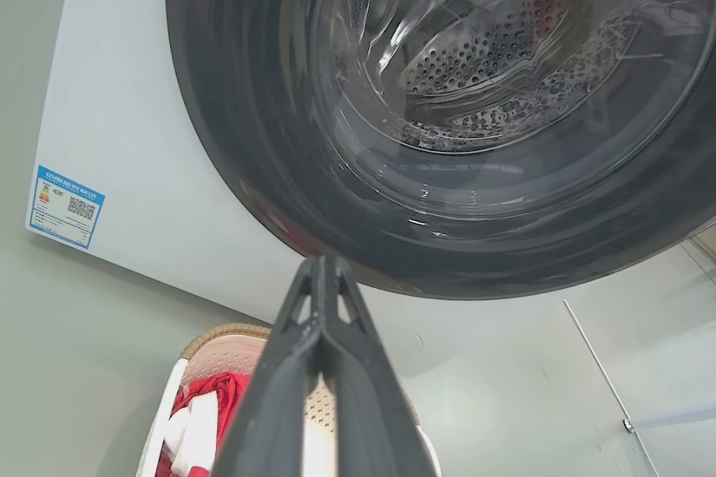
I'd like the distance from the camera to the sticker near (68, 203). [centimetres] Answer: 49.4 centimetres
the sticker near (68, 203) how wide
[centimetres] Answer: 7.8 centimetres
